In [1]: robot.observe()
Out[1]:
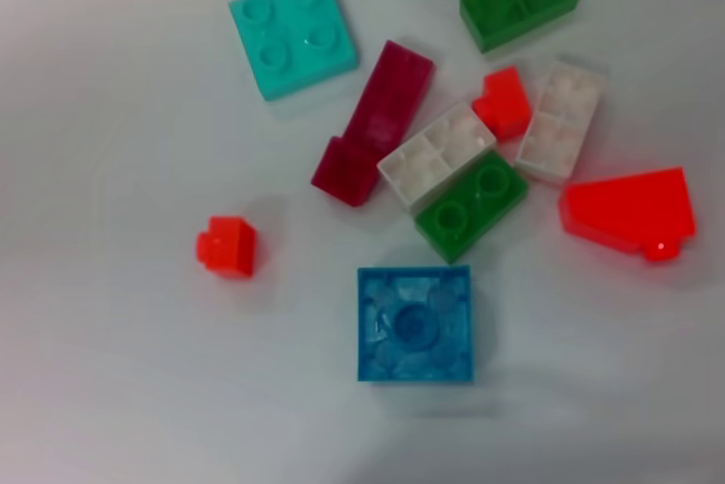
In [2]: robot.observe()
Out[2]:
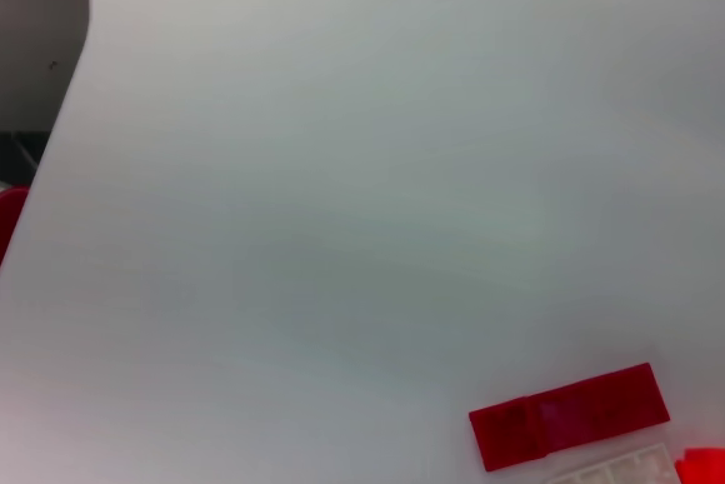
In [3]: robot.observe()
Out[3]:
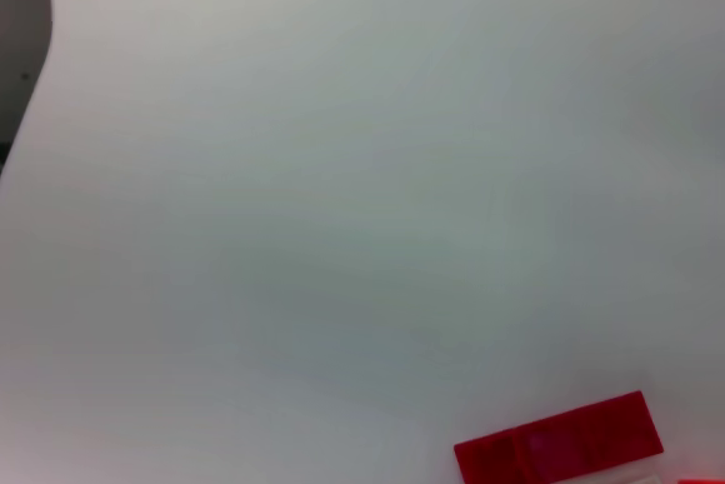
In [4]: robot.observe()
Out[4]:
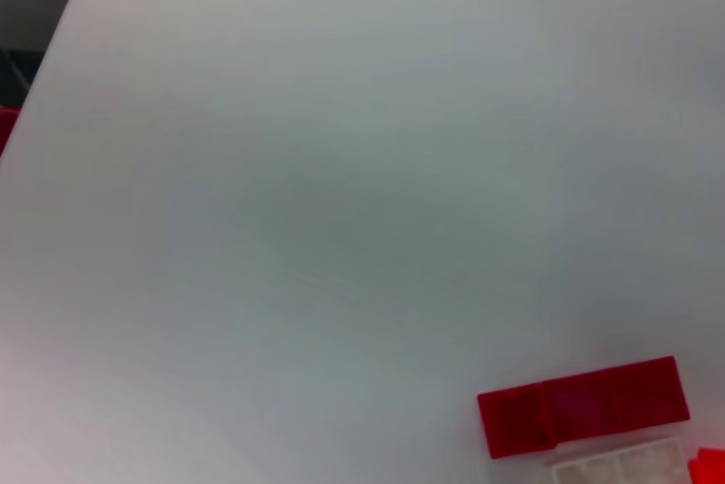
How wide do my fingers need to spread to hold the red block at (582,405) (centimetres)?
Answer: 1.6cm.
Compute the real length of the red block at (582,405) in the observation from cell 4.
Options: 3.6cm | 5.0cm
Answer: 5.0cm
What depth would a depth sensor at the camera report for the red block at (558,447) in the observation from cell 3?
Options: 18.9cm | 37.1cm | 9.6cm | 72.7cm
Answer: 18.9cm
